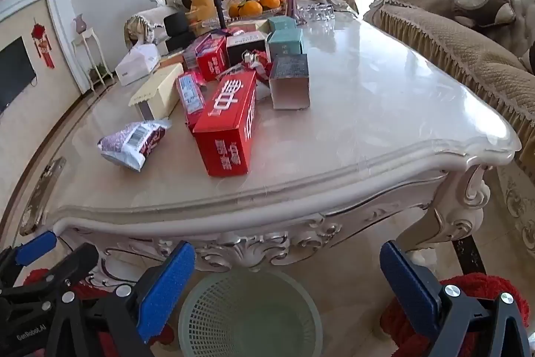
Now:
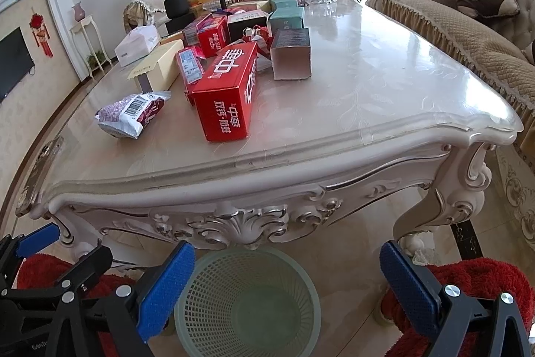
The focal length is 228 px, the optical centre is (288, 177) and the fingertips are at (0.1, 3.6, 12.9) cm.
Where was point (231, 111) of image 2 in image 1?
[232, 149]
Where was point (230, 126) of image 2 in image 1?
[231, 164]
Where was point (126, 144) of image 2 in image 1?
[130, 173]
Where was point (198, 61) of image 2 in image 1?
[198, 89]
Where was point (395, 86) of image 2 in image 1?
[393, 113]
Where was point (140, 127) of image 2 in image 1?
[142, 159]
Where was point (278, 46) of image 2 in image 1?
[277, 76]
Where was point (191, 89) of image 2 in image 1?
[192, 122]
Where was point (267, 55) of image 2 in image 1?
[266, 82]
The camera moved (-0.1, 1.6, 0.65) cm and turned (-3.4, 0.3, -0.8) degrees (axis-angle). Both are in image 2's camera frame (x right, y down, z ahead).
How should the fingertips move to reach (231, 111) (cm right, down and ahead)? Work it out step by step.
Same point in image 1: (232, 149)
Lens distortion: too large to triangulate
Estimated depth ≈ 15.1 cm
Right of the camera ≈ -4.0 cm
Down from the camera ≈ -4.6 cm
From the fingertips = (right, down, depth) - fingertips = (-4.0, -4.6, 15.1) - (0.1, 3.6, 12.9) = (-4.1, -8.2, 2.2) cm
Between the fingers? no
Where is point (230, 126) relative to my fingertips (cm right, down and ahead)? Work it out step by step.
Same point in image 1: (231, 164)
Lens distortion: small
Without the rotation = (231, 164) rotated by (3.4, -0.3, 0.8) degrees = (230, 150)
Disparity in y = 150 - 126 = 24 px
Pixels from centre = 150 - 177 = -27 px
Depth = (focal length × move down - pixels from centre × move ahead) / disparity = (228 × 1.6 - (-27) × 0.65) / 24 = (364.8 - (-17.55)) / 24 = 382.35 / 24 = 15.9 cm
Right of the camera ≈ -4.2 cm
Down from the camera ≈ -3.7 cm
From the fingertips = (right, down, depth) - fingertips = (-4.2, -3.7, 15.9) - (0.1, 3.6, 12.9) = (-4.3, -7.3, 3.0) cm
Between the fingers? no
